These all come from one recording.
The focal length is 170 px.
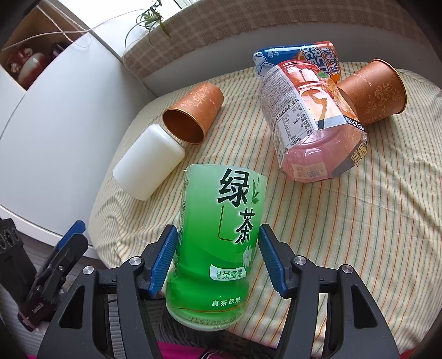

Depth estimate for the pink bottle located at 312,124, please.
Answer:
~8.6 cm
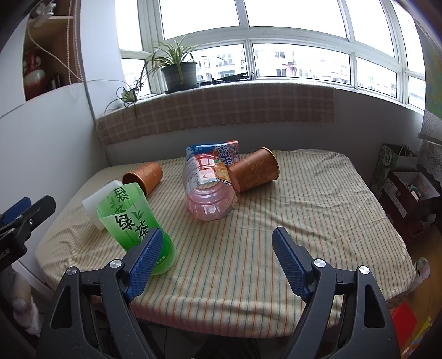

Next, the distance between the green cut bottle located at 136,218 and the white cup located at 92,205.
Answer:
~18.4 cm
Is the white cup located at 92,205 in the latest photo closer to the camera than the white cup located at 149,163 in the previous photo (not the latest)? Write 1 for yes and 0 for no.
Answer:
0
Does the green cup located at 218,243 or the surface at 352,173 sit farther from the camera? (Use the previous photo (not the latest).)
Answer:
the surface at 352,173
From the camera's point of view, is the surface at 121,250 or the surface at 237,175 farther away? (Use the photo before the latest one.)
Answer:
the surface at 121,250
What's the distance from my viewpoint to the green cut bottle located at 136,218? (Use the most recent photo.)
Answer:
~15.0 cm
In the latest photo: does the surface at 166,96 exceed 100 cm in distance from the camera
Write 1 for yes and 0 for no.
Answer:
0
